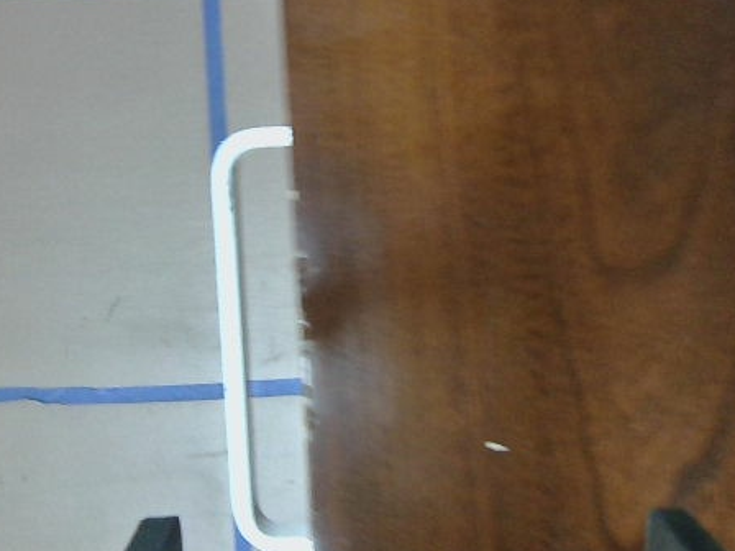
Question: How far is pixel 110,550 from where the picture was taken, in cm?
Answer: 45.3 cm

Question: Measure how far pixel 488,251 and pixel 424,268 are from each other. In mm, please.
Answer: 24 mm

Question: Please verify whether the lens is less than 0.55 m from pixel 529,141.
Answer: yes

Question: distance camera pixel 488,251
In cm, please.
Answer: 28.4 cm

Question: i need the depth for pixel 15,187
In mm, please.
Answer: 425 mm

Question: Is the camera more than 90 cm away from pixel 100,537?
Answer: no

